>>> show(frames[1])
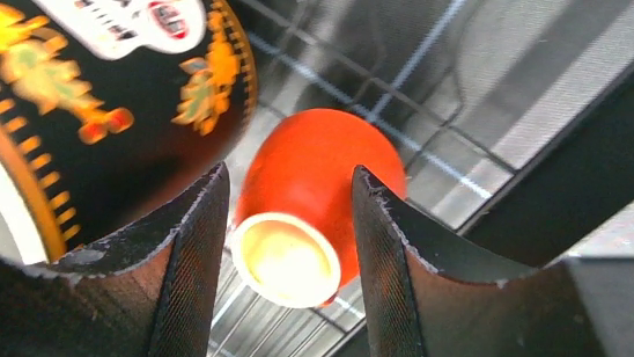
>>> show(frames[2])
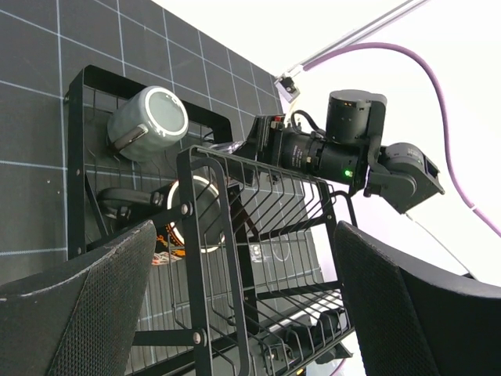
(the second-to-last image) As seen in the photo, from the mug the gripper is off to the right.
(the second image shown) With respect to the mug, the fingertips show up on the right side of the frame.
